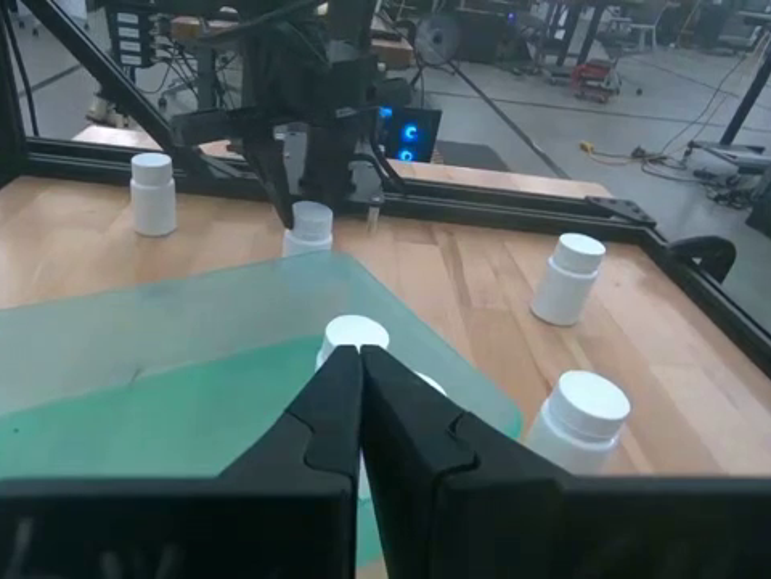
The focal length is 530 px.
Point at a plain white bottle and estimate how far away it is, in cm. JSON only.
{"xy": [151, 185], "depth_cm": 47.6}
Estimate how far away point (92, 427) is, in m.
0.307
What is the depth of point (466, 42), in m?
4.572
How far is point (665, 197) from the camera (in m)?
3.391
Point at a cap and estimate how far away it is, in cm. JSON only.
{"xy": [588, 401], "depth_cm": 27.0}
